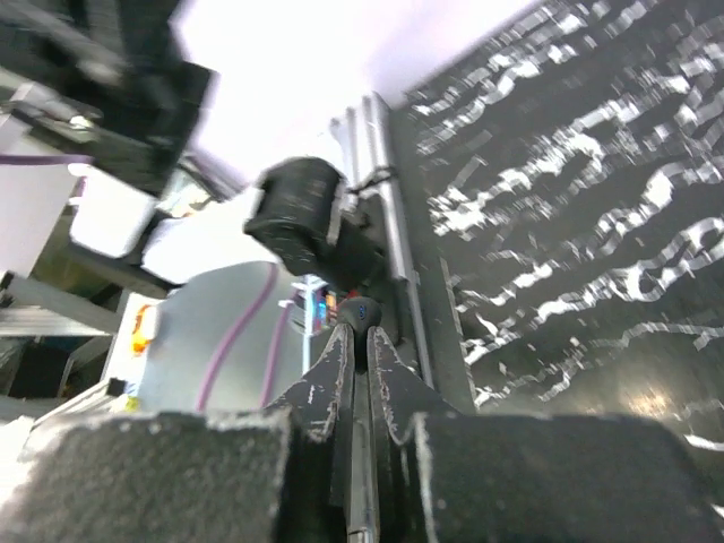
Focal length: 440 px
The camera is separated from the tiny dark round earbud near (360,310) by 0.151m.
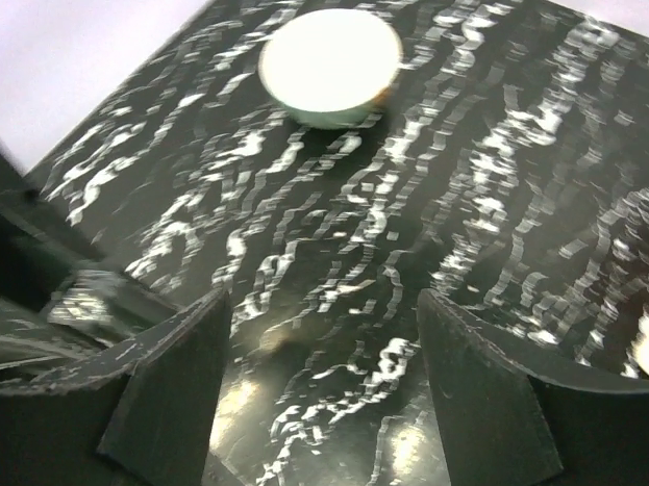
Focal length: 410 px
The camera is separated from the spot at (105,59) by 0.591m.
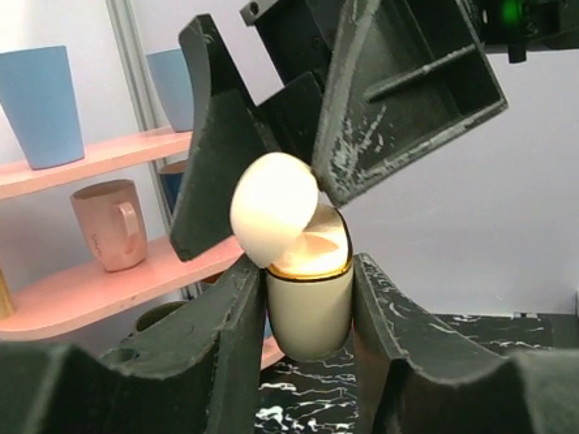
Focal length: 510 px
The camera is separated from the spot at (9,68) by 0.542m.
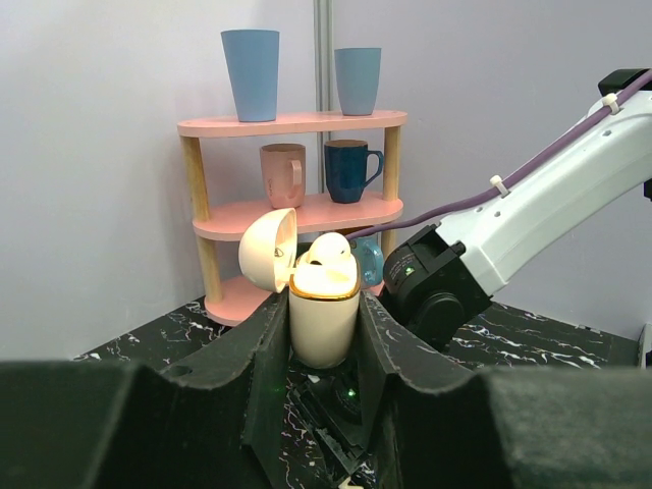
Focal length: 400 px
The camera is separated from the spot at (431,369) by 0.076m.
